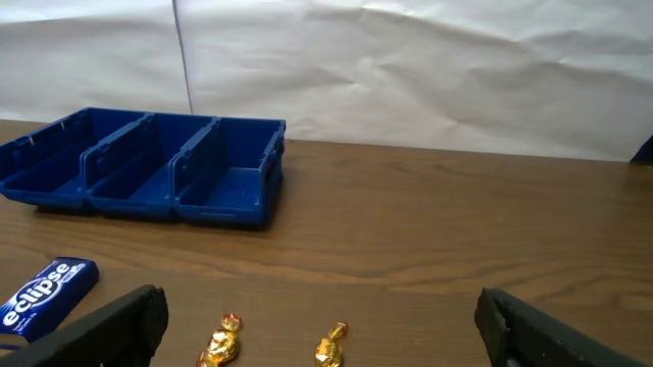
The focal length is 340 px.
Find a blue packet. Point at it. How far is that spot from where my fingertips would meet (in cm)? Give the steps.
Where the fingertips would meet: pixel (325, 289), depth ≈ 9.9 cm
Blue packet: pixel (37, 309), depth ≈ 25.2 cm
Forward = object depth - fingertip depth = 25.2 - 9.9 = 15.3 cm
Right of the fingertips ≈ -21.9 cm
Down from the fingertips ≈ 6.3 cm
Straight-line distance = √(forward² + right² + down²) = √(15.3² + (-21.9)² + 6.3²) = 27.4 cm
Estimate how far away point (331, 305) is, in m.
0.302
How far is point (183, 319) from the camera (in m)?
0.282
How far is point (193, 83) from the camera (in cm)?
57.1
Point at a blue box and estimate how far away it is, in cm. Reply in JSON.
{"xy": [130, 162], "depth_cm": 42.6}
